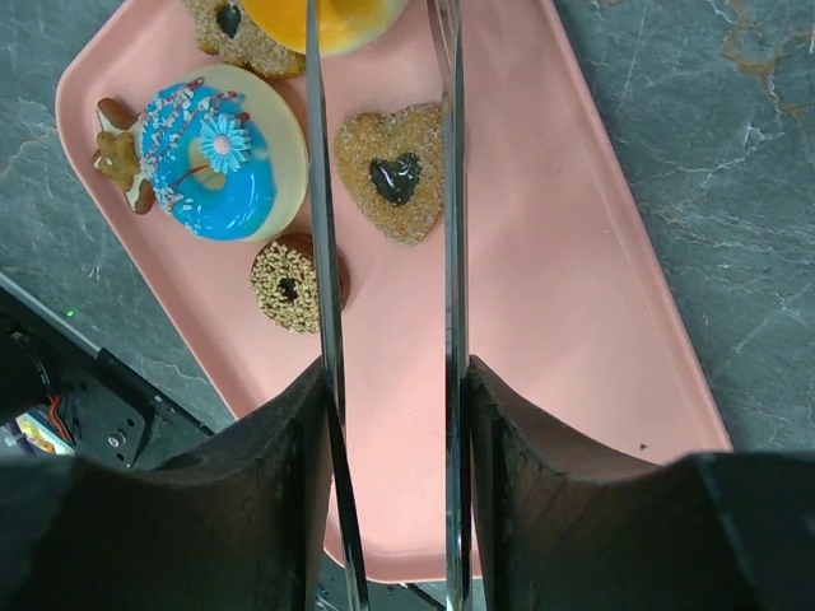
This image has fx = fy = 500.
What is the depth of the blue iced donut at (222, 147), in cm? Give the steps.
Real size: about 6.5 cm
Edge pixels: (222, 65), (222, 239)
Apparent size = 239 - 65 = 174 px
Depth = focal length * real size / apparent size = 500 * 6.5 / 174 = 18.7 cm
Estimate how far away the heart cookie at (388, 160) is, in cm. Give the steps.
Real size: about 4.6 cm
Edge pixels: (386, 115), (394, 239)
Apparent size = sqrt((394 - 386)^2 + (239 - 115)^2) = 124 px
Depth = focal length * real size / apparent size = 500 * 4.6 / 124 = 18.5 cm
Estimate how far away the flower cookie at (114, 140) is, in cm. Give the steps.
Real size: about 4.6 cm
Edge pixels: (106, 98), (127, 201)
Apparent size = sqrt((127 - 106)^2 + (201 - 98)^2) = 105 px
Depth = focal length * real size / apparent size = 500 * 4.6 / 105 = 21.9 cm
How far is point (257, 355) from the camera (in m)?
0.26
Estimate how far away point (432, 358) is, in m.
0.23
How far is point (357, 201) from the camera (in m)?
0.20
